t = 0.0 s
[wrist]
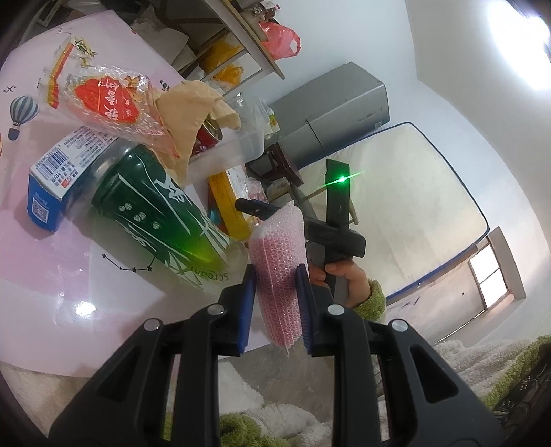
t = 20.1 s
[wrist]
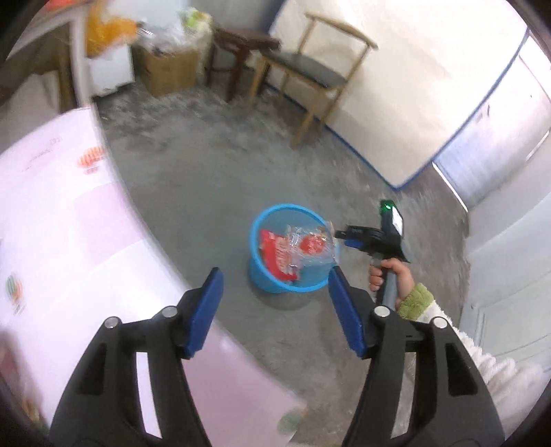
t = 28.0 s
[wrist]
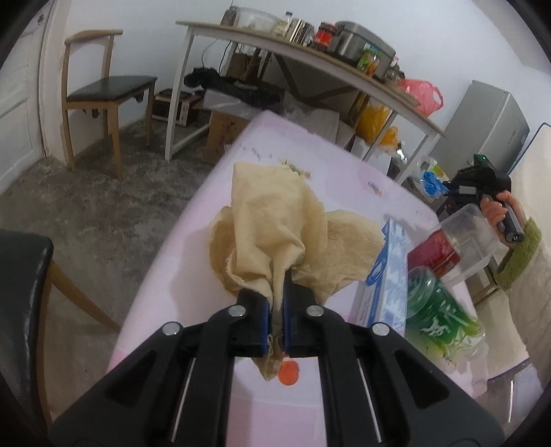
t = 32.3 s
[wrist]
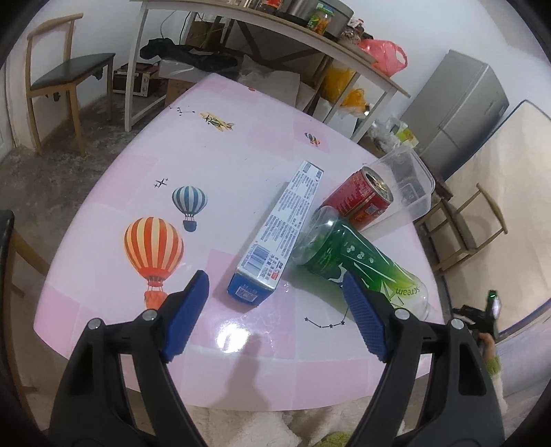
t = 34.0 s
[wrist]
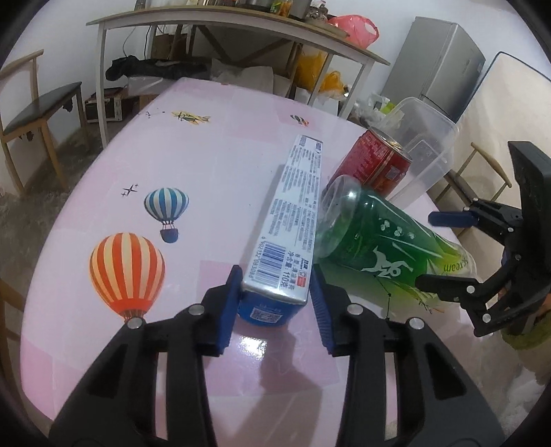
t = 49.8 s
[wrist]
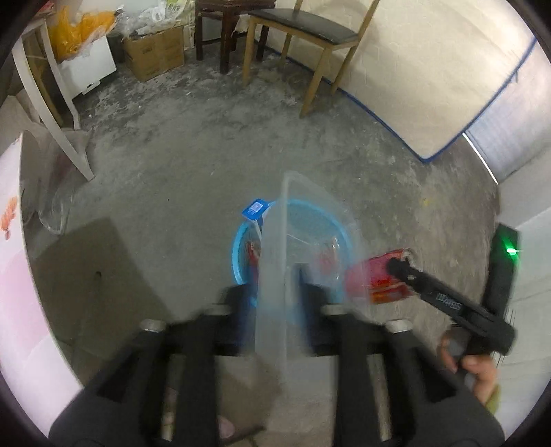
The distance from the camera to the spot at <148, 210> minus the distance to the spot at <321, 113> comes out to -0.33 meters.
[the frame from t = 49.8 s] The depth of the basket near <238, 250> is 0.40 meters.
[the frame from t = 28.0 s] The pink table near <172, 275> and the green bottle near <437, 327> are 0.30 meters apart.
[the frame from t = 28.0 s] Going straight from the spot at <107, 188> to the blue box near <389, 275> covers 1.09 meters.
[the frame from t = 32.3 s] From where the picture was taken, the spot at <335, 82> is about 1.42 meters away.
